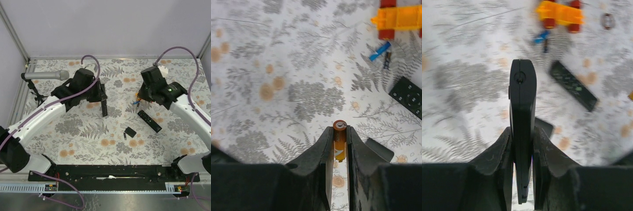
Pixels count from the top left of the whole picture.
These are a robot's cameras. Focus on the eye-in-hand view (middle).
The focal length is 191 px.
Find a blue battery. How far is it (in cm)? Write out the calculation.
Position in the image: (379, 50)
Endpoints: (370, 60), (389, 42)
Apparent span = sqrt((389 - 370)^2 + (60 - 42)^2) = 26 px
Real span ≈ 4.3 cm
Distance from the camera = focal length * real span / apparent span = 191 * 4.3 / 26 = 31.6 cm
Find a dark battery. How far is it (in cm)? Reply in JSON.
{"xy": [386, 60], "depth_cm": 32.7}
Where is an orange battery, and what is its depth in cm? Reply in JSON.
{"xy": [339, 149], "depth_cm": 15.3}
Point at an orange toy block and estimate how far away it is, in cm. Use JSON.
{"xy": [410, 17], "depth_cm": 29.4}
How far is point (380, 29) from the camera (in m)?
0.31
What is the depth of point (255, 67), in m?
0.44
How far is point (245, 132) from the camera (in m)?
0.48
